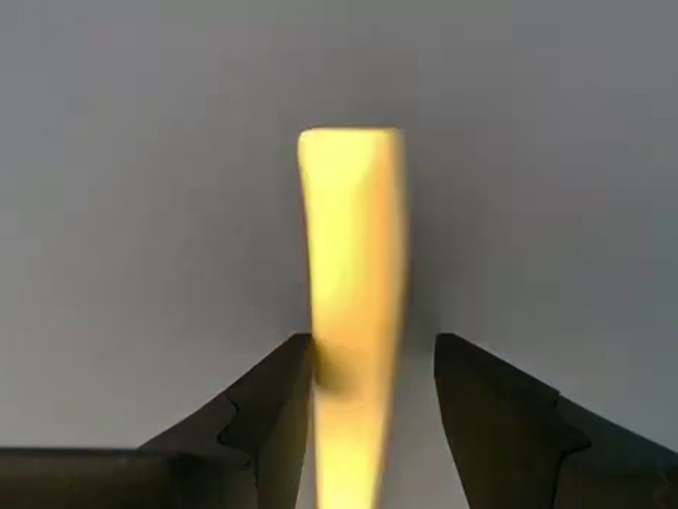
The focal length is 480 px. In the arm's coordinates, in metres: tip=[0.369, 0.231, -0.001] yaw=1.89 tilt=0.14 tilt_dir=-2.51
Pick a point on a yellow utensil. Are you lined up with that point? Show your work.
Yellow utensil: pixel (353, 265)
Spot straight below the gripper: (371, 352)
Offset right in the picture ≈ -0.004 m
Offset up in the picture ≈ 0.022 m
Picture right, in the arm's axes = (cos(yaw), sin(yaw)) = (cos(1.89), sin(1.89)) = (-0.314, 0.949)
Picture up, in the arm's axes = (-sin(yaw), cos(yaw)) = (-0.949, -0.314)
Move = offset right * picture right + offset up * picture up = -0.004 * (-0.314, 0.949) + 0.022 * (-0.949, -0.314) = (-0.020, -0.011) m
Target = tip + move = (0.369, 0.231) + (-0.020, -0.011) = (0.349, 0.220) m
Distance to move = sqrt((-0.020)^2 + (-0.011)^2) = 0.023 m
Lined up (within 0.02 m)? 0.023 >= 0.02, so no
